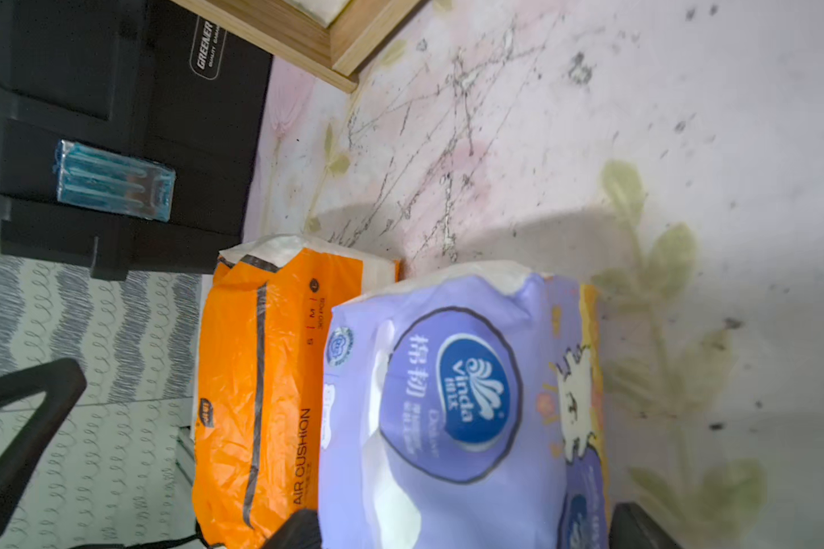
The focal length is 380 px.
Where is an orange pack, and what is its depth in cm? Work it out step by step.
Position in the image: (282, 279)
Endpoints: (212, 543), (317, 239)
Apparent size = sqrt((317 - 212)^2 + (543 - 239)^2) = 322 px
Actual size: about 15.2 cm
Depth = focal length * actual size / apparent size = 380 * 15.2 / 322 = 17.9 cm
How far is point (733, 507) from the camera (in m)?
0.11
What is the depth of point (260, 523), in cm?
17.3
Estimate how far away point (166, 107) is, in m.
0.33
